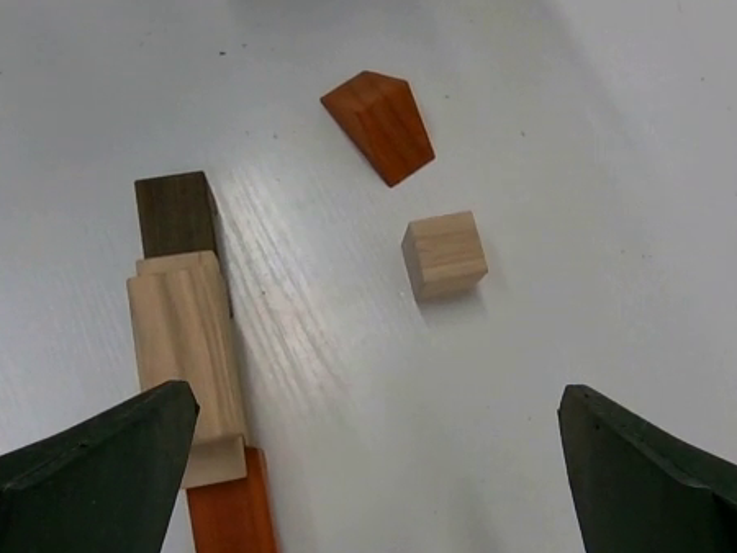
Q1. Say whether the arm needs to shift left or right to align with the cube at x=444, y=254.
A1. right

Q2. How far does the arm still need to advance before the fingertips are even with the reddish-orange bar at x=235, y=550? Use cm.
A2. 0.7

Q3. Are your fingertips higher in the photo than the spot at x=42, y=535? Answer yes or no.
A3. Yes.

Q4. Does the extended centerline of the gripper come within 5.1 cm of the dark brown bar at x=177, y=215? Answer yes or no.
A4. No.

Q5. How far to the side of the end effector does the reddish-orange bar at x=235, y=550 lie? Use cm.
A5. left: 5.7

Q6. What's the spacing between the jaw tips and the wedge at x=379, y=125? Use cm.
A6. 18.3

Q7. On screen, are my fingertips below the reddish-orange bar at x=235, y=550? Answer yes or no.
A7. No.

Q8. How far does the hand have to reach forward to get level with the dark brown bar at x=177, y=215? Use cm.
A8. 12.3

